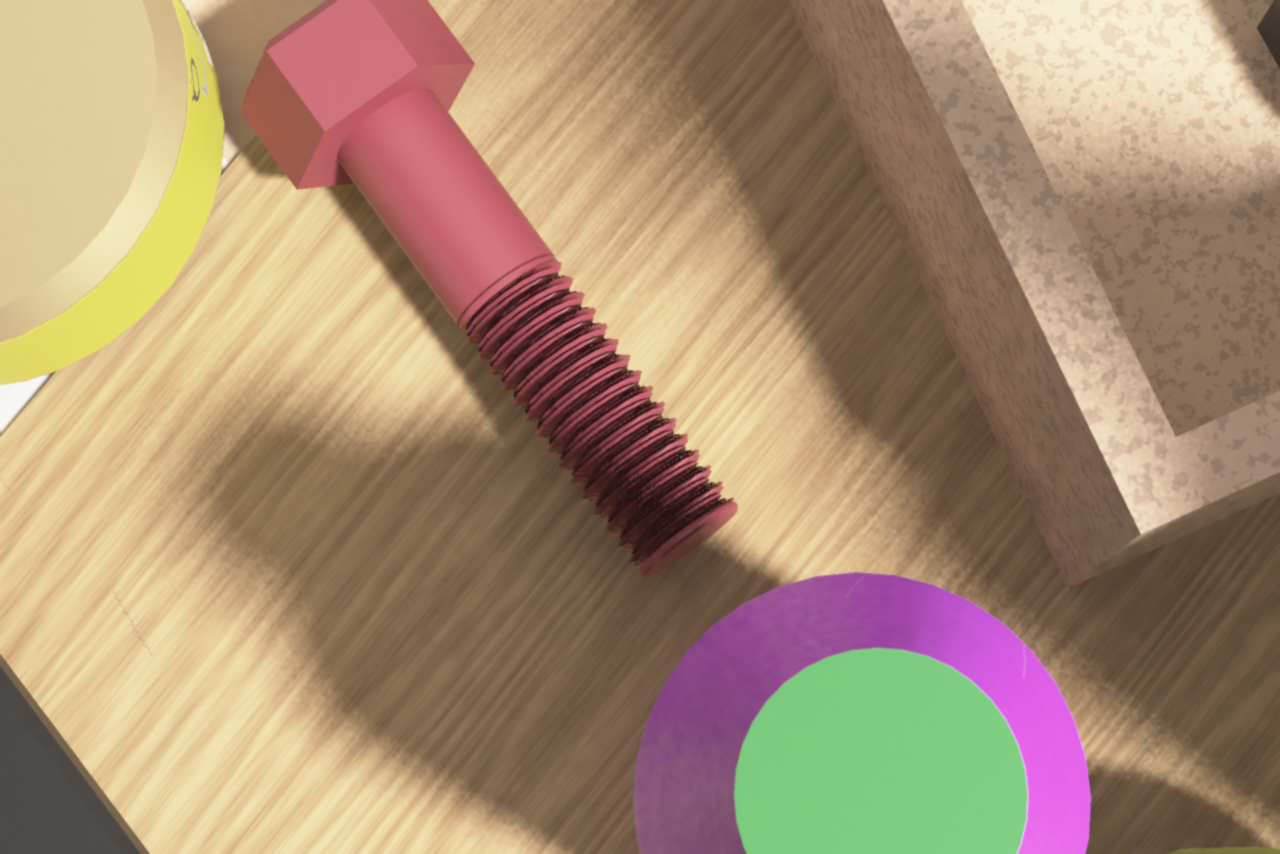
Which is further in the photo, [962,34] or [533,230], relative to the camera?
[533,230]

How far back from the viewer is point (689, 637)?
0.40 meters

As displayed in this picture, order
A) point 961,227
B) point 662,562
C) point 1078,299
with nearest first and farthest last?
1. point 1078,299
2. point 961,227
3. point 662,562

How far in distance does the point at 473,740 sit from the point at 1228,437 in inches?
5.43

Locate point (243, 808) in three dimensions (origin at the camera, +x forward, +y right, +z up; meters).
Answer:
(0.394, -0.065, -0.063)

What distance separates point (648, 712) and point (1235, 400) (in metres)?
0.11

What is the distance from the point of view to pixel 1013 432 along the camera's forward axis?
0.38m

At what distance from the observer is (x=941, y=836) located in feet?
0.81

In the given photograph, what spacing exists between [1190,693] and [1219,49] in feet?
0.35

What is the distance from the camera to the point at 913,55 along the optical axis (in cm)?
33.2

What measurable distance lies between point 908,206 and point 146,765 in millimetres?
154

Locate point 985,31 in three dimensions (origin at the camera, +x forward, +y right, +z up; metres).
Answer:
(0.407, 0.058, 0.067)

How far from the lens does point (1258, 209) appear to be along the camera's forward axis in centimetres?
40.0

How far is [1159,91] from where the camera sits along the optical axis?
1.325 ft

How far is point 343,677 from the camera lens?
1.302 ft

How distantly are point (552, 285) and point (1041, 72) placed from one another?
9.2cm

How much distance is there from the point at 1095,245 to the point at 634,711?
0.356ft

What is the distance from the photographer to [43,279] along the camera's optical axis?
0.37 m

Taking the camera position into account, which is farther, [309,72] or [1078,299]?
[309,72]

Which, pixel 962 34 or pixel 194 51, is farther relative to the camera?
pixel 194 51

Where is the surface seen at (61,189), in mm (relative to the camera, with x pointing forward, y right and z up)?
(376, -90, 37)

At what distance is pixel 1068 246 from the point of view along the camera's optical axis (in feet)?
1.07

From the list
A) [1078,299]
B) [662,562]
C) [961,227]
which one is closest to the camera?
[1078,299]
